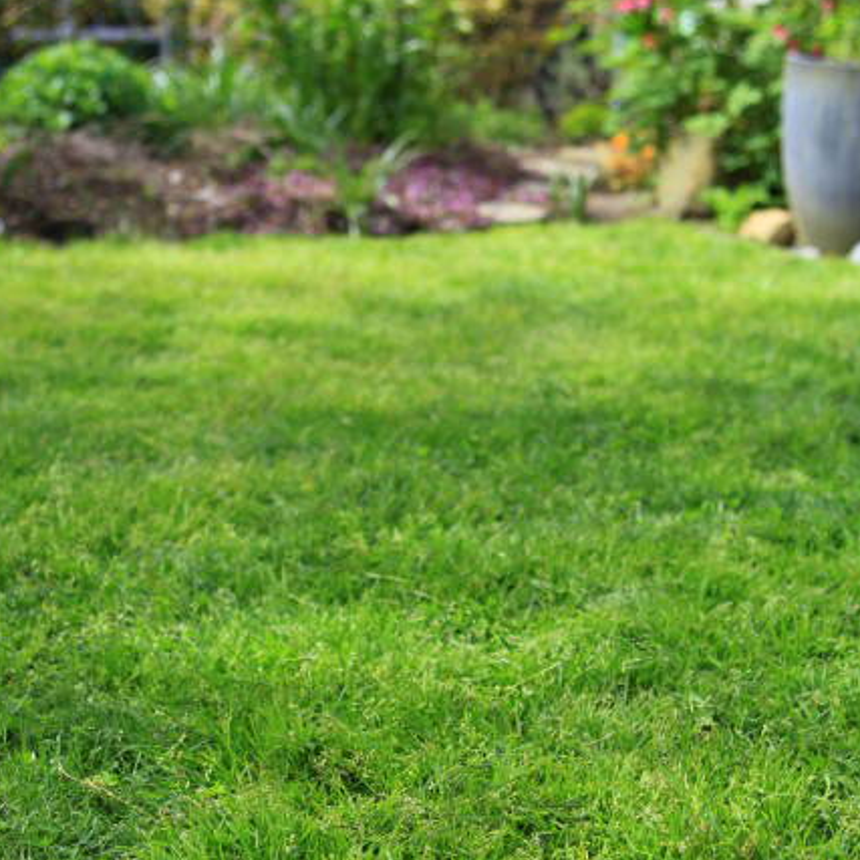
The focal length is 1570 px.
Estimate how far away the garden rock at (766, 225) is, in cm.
754.7
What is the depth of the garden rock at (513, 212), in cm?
831.6
